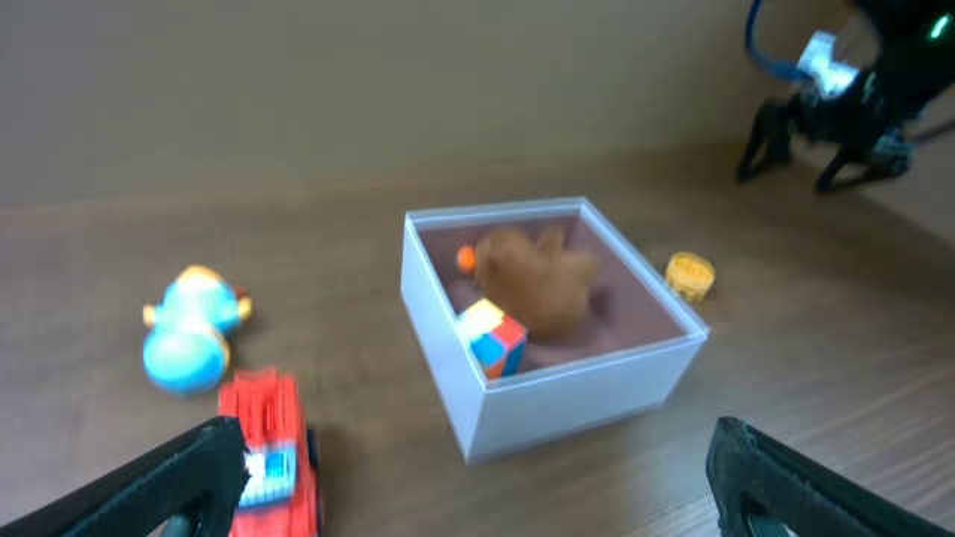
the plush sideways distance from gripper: right 4.9 centimetres
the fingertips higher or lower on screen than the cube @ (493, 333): lower
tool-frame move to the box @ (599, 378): right 8.4 centimetres / down 14.3 centimetres / forward 19.9 centimetres
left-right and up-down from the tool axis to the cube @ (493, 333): right 1.2 centimetres / down 14.5 centimetres
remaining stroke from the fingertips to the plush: 31.2 centimetres
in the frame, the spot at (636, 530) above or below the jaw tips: below
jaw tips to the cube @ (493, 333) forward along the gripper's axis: 25.7 centimetres
